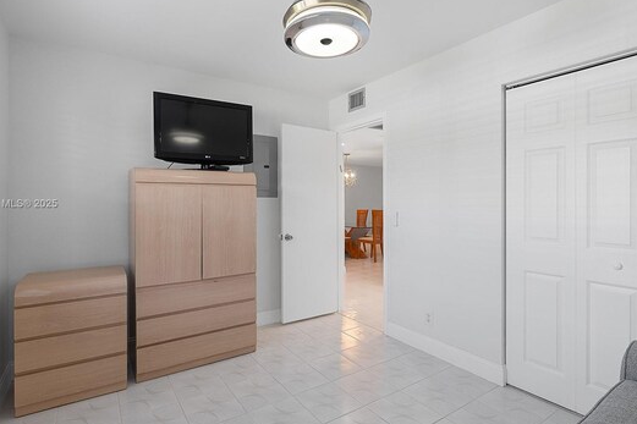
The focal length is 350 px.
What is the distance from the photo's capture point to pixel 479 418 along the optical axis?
2.17m

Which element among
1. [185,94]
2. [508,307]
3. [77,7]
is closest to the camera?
[77,7]

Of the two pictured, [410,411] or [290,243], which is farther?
[290,243]

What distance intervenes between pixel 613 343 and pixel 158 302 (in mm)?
2847

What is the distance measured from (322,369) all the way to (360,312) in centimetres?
151

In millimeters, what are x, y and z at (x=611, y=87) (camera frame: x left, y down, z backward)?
(-1627, -700, -2063)

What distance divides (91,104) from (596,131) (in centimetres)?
349

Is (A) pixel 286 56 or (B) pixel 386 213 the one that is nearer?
(A) pixel 286 56

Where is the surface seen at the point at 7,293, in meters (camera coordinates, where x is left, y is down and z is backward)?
(2.23, 0.59, -2.34)

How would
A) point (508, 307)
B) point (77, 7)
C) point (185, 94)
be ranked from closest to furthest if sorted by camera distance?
point (77, 7) → point (508, 307) → point (185, 94)

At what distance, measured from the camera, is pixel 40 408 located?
201cm

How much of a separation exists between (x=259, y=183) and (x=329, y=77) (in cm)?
126

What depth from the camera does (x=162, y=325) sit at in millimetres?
2490

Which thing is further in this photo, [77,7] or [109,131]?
[109,131]

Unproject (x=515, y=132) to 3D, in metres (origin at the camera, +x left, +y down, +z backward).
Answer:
(-1.33, -0.55, -2.48)

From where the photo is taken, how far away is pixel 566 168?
2.25m

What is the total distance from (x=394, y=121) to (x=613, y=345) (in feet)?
7.24

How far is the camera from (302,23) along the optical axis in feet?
5.24

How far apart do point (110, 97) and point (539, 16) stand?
10.4 feet

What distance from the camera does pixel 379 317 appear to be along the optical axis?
3971 millimetres

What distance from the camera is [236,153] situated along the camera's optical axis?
116 inches

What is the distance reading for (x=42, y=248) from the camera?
2.48 metres

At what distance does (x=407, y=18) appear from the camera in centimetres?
234
